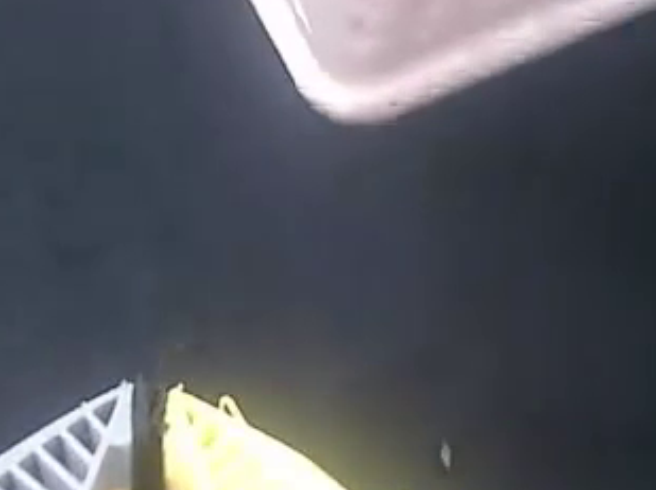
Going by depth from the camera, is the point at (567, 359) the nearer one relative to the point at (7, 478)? Nope.
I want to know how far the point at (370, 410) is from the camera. 228 millimetres.
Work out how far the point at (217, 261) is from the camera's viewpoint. 244 millimetres.
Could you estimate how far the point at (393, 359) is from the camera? 233 millimetres.
